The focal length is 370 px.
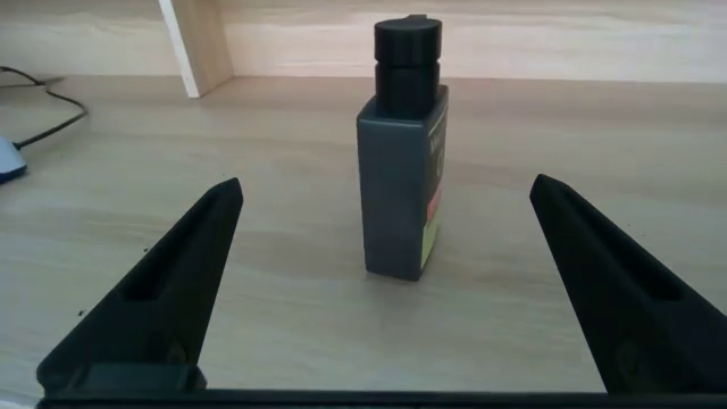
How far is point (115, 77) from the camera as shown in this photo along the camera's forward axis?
0.631 metres

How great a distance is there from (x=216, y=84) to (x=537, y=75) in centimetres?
45.2

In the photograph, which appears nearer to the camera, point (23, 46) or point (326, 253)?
point (326, 253)

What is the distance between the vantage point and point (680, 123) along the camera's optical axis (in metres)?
0.373

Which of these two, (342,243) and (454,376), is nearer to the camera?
(454,376)

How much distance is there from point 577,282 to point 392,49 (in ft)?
0.370

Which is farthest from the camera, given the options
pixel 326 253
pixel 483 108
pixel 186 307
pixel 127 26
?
pixel 127 26

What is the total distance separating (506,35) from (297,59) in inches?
11.31

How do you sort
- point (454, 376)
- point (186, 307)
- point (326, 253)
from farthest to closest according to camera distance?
point (326, 253) > point (454, 376) > point (186, 307)

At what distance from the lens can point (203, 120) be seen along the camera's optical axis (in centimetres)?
44.7

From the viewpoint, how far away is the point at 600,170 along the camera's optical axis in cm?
31.2

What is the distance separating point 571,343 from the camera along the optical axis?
18.1cm

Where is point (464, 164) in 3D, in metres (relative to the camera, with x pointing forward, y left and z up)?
(0.330, -0.090, 0.035)

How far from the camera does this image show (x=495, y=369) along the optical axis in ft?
0.563

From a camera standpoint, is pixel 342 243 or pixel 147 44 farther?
pixel 147 44

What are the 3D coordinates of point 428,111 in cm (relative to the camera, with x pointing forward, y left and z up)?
(17.0, -3.0, 4.2)

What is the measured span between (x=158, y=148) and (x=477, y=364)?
1.227ft

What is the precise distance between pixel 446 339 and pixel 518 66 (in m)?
0.416

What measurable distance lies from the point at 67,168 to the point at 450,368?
0.407 metres

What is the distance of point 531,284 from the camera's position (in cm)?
21.3

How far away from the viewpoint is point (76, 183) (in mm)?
342

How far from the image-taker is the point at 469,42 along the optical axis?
476 millimetres

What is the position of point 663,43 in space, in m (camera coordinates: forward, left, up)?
(0.434, -0.355, 0.189)
